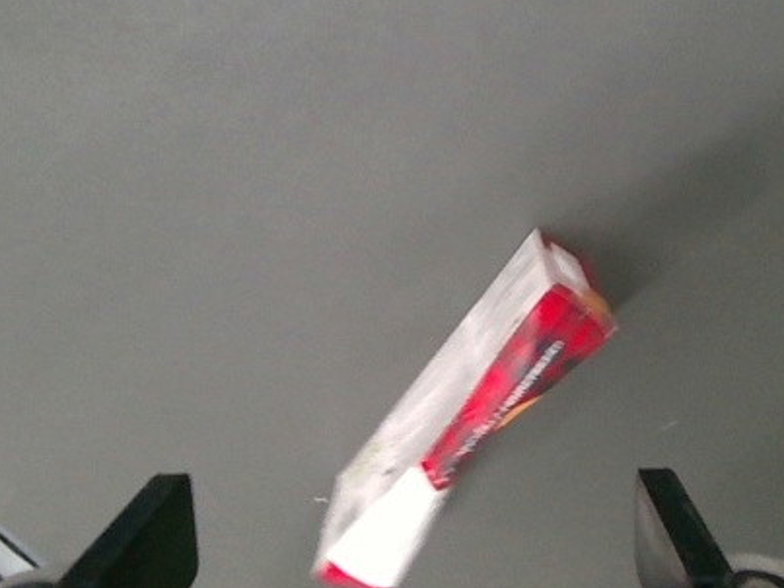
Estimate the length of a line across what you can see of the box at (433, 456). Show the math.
True size ≈ 22.3 cm
Opposite edges: (332, 585), (582, 268)
Size in the image = √((582 - 332)² + (585 - 268)²) = 404 px
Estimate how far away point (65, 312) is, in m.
0.466
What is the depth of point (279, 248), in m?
0.459
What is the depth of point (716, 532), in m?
0.532
